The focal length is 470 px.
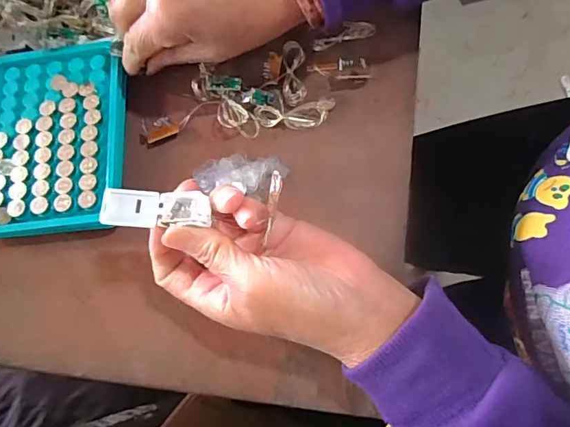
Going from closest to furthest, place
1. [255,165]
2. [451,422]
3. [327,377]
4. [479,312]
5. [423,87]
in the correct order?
[451,422]
[327,377]
[255,165]
[479,312]
[423,87]

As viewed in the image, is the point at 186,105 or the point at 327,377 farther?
the point at 186,105

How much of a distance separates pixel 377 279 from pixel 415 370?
0.050 m

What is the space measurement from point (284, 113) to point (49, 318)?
202 mm

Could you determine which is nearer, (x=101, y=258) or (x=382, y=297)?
(x=382, y=297)

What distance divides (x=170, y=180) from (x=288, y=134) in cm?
8.5

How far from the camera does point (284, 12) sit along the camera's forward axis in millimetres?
278

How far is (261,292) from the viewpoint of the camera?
0.227 m

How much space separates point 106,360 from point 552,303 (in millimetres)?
268

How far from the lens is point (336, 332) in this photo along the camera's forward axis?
0.230 meters

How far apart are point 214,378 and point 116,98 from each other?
0.200 meters

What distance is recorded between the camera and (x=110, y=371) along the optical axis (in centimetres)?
29.4

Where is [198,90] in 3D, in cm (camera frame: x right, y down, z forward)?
(-5.8, -8.2, 31.6)

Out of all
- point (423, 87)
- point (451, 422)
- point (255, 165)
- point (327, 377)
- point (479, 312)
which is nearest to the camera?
point (451, 422)

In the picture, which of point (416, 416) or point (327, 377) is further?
point (327, 377)

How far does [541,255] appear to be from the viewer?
285 millimetres

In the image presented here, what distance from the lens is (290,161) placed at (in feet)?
1.015

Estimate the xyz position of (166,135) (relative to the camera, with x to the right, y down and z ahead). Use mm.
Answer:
(-80, -53, 322)

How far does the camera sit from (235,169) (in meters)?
0.311

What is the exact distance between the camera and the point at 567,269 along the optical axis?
26.3cm

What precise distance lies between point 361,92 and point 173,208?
0.494 feet

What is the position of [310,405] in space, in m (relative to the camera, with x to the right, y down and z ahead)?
(0.015, 0.112, 0.272)

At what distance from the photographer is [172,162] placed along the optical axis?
12.71 inches
